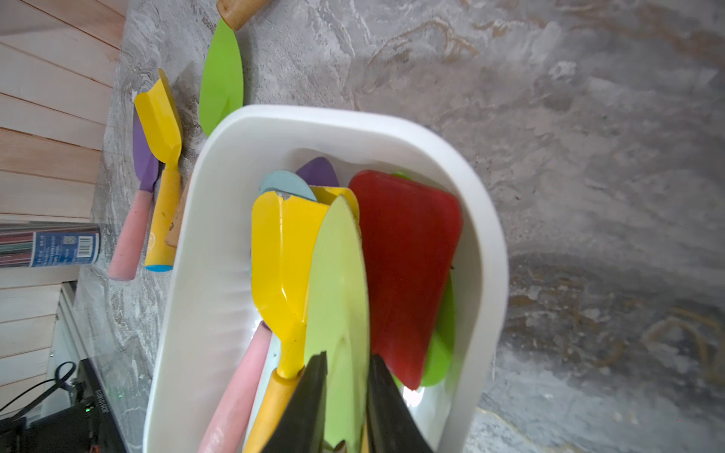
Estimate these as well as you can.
Operator: Which sideways error, left or right from the camera's view, does the purple shovel at (127,253) have when the gripper is the reference?
Robot: Left.
Operator: If you crop this photo a little at a time from the top edge, which of the light green blade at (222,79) or the purple shovel at (127,253) gets cut off first?
Robot: The light green blade.
Operator: Turn this picture through a full turn: is the light green blade then on the left or right of it?
Robot: Left.
Operator: In pixel coordinates where y counts downward from the top row, which of the purple shovel at (127,253) or the light green blade has the larger y value?
Robot: The purple shovel.
Operator: Would swinging the camera right bring the light green blade closer to the middle of the image?
Robot: No.
